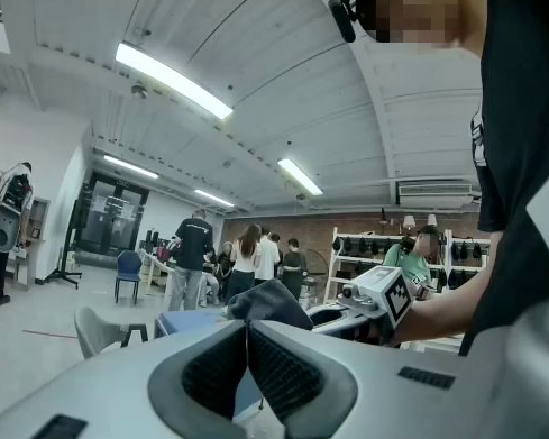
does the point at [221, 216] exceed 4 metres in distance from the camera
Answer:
Yes.
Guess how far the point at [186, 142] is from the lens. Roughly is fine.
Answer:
Around 2.7 metres.
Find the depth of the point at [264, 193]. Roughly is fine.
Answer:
Around 4.8 metres.
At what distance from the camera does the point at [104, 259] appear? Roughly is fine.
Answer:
Around 3.2 metres.
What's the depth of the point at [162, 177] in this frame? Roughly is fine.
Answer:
Around 4.1 metres.
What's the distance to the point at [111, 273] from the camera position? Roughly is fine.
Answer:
Around 2.9 metres.
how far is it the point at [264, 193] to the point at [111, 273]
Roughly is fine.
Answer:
Around 4.6 metres.
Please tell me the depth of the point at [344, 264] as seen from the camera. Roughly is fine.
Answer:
Around 3.8 metres.
